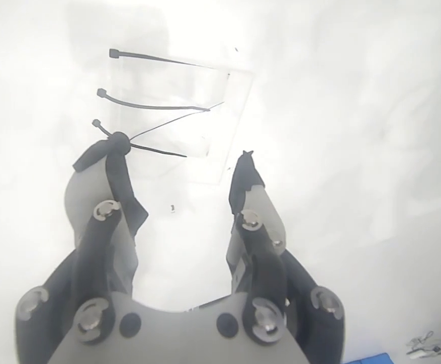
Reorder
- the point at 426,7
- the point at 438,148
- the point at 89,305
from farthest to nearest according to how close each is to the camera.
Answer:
the point at 438,148 > the point at 426,7 > the point at 89,305

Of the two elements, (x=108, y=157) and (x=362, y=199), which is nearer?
(x=108, y=157)

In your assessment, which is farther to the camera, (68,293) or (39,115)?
(39,115)

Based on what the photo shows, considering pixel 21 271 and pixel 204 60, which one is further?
pixel 21 271

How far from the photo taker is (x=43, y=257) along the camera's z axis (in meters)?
0.241

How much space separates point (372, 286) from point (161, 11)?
249.9cm

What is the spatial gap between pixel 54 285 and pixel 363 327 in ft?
10.689

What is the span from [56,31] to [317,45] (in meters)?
0.203

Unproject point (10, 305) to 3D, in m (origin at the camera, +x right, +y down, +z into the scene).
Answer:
(-0.281, 0.165, 0.271)

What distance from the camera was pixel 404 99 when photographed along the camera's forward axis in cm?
24.8

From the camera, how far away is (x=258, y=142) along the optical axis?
232mm

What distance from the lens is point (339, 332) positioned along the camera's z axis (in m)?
0.078

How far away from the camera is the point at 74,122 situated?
6.72 inches

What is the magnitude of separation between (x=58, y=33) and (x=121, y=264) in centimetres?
16.6

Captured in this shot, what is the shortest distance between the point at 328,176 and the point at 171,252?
0.210m

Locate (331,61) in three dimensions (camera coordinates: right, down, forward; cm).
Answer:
(9.2, -10.5, 20.5)

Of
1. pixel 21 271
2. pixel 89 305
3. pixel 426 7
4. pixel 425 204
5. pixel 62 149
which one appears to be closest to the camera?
pixel 89 305

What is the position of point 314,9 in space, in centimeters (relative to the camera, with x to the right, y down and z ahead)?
(7.0, -13.3, 17.7)

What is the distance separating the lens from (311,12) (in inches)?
6.99

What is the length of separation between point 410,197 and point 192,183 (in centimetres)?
28.9

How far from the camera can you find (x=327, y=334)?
0.075m

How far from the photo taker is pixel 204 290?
1.177 feet

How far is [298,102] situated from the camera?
219 millimetres
